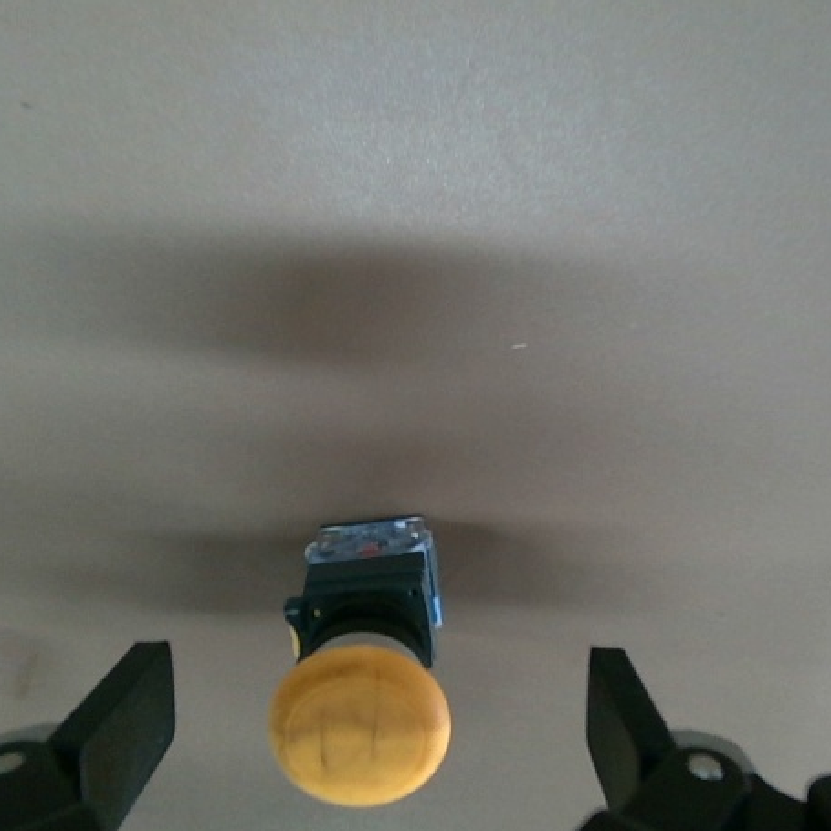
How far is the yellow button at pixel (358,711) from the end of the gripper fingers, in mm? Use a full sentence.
Measured from the fingertips, the yellow button at pixel (358,711) is 22 mm away.
